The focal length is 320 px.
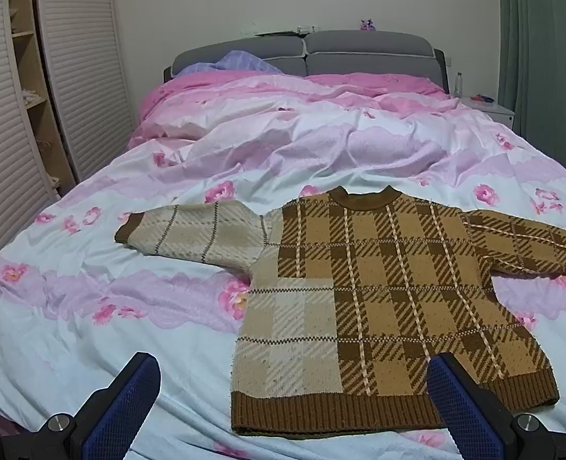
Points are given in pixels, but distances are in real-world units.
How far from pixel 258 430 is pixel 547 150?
234.3cm

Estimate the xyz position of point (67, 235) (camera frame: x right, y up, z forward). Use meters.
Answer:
(-0.517, 0.001, 0.652)

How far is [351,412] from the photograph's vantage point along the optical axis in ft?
0.932

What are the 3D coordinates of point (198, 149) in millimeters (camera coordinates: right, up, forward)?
(-219, 210, 801)

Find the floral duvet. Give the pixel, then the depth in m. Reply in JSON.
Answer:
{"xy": [97, 306], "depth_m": 0.442}

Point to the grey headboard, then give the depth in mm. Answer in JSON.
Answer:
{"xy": [307, 51], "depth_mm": 1926}

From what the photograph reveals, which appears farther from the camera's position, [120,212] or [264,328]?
[120,212]

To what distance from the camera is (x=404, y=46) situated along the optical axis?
1.862 meters

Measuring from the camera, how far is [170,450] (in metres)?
0.259

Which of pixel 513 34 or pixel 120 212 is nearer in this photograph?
pixel 120 212

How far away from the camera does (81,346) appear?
1.297 feet

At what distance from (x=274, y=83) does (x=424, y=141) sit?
68.8cm

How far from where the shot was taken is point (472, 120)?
951mm

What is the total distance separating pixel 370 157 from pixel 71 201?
799 millimetres

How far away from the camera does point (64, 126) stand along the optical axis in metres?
1.506

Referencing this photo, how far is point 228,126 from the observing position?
2.634ft

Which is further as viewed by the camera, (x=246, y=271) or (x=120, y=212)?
(x=120, y=212)

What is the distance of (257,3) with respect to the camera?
1940 mm

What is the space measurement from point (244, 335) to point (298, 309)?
81mm
